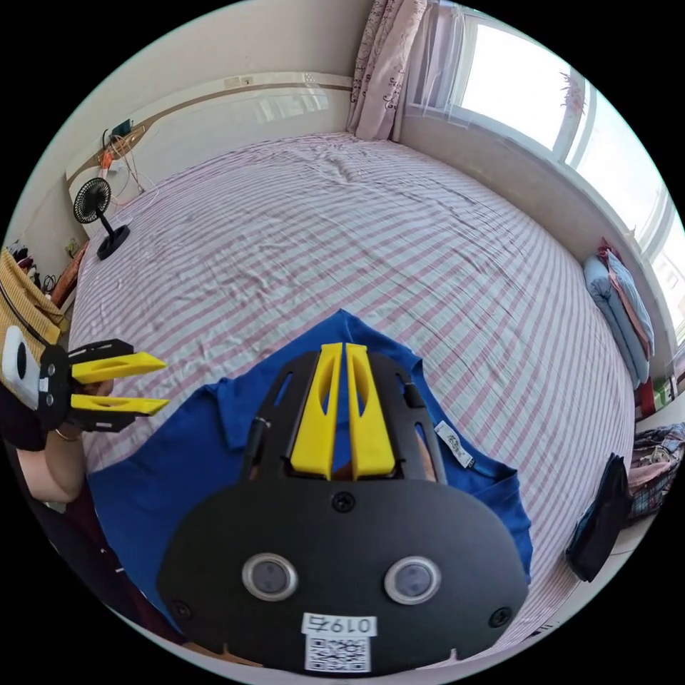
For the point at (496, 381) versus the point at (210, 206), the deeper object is the point at (210, 206).
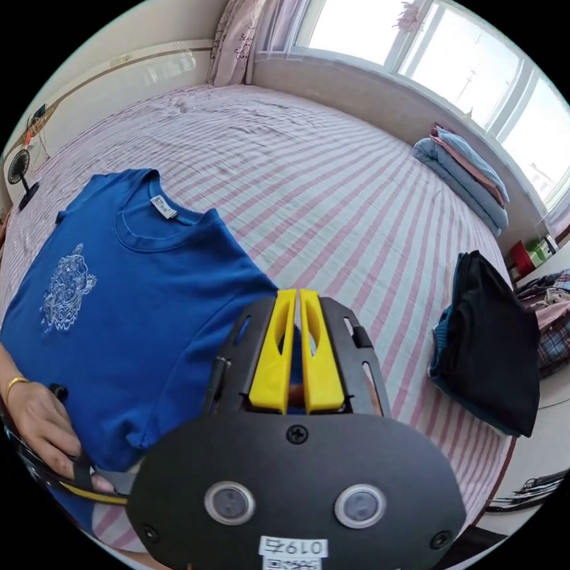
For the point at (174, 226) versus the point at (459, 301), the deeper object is the point at (174, 226).
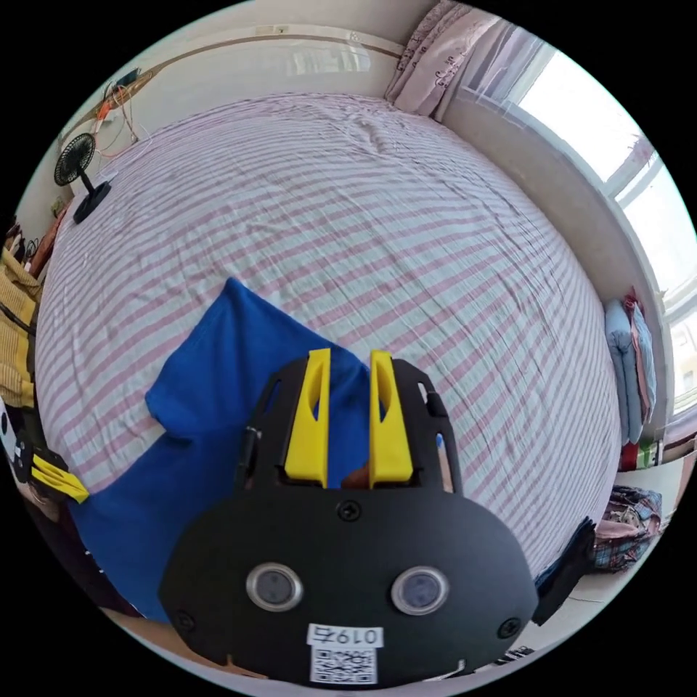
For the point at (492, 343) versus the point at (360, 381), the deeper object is the point at (492, 343).
